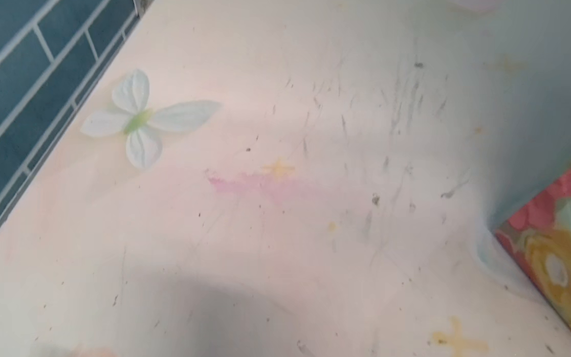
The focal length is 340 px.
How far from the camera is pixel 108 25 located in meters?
0.402

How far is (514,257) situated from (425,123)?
0.339 ft

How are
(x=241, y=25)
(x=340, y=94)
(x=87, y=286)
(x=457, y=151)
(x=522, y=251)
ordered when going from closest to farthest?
(x=87, y=286)
(x=522, y=251)
(x=457, y=151)
(x=340, y=94)
(x=241, y=25)

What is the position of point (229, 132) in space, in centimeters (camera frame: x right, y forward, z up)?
(-4.7, 27.7, 3.4)

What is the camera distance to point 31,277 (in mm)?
195

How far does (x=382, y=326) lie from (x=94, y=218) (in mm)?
196

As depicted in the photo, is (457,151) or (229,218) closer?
(229,218)

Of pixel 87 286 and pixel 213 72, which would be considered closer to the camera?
pixel 87 286

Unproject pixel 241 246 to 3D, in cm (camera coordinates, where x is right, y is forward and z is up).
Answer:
(-2.9, 21.6, -4.1)

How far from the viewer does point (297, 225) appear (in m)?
0.227

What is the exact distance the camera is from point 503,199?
246mm

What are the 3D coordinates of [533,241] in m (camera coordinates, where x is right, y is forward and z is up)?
(0.123, 0.210, -0.031)

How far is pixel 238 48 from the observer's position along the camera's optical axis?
0.343 meters

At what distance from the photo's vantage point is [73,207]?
0.229 m

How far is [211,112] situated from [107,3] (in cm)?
23.4

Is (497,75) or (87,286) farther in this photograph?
(497,75)

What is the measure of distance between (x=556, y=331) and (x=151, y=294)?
212 mm

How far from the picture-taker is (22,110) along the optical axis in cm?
28.5

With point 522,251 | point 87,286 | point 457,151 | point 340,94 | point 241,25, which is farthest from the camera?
point 241,25

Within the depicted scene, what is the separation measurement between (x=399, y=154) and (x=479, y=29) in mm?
158

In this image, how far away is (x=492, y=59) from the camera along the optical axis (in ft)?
1.081

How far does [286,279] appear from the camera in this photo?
0.205m

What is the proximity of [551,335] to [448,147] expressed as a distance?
0.384 feet
